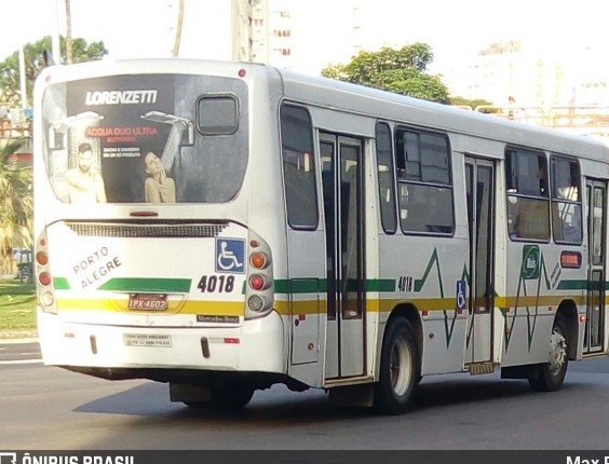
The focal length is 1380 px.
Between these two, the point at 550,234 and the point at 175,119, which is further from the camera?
the point at 550,234

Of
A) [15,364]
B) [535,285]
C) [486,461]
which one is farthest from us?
[15,364]

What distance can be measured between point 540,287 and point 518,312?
0.77 metres

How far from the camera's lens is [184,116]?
12161mm

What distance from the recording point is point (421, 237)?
14481mm

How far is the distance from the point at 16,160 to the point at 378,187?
29.2 m

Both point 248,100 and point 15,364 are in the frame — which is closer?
point 248,100

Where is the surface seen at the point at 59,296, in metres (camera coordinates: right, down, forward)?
(-2.21, 0.58, 12.52)

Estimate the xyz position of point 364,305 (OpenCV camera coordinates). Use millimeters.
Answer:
(582, 718, 13422)

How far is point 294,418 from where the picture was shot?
44.9 ft

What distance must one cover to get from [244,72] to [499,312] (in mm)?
5560

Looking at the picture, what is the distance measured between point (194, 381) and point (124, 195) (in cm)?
179

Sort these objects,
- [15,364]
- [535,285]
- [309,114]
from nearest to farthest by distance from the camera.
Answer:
[309,114] < [535,285] < [15,364]

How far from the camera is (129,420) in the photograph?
1317 centimetres

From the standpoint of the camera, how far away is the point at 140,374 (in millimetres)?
12433

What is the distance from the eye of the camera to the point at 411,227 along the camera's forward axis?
46.9 feet

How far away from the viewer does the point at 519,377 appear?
1781cm

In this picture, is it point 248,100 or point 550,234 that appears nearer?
point 248,100

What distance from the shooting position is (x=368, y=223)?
535 inches

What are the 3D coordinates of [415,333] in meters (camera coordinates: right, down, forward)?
(1.15, 1.06, 14.41)

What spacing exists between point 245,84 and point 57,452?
140 inches

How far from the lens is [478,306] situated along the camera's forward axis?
624 inches

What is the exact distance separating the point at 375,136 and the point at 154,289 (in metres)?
2.98
